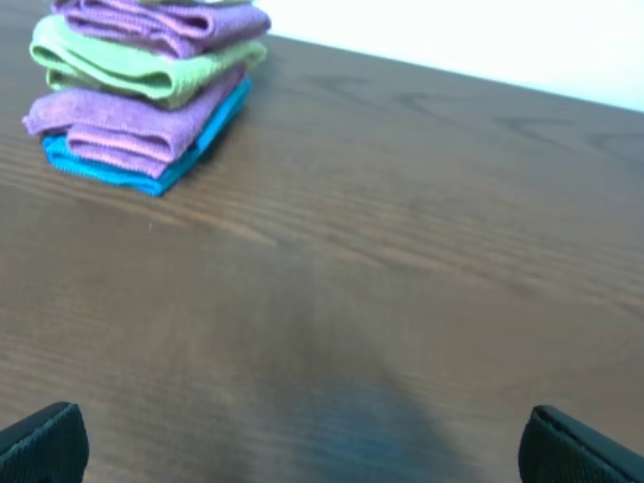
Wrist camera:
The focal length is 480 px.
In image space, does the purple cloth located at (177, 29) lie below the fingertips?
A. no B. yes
A. no
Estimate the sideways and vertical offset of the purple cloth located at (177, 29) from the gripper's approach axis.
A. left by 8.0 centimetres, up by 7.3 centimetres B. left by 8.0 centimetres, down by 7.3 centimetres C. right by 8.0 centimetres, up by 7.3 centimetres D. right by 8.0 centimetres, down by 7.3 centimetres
A. left by 8.0 centimetres, up by 7.3 centimetres
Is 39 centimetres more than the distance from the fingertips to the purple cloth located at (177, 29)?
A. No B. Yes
B. Yes
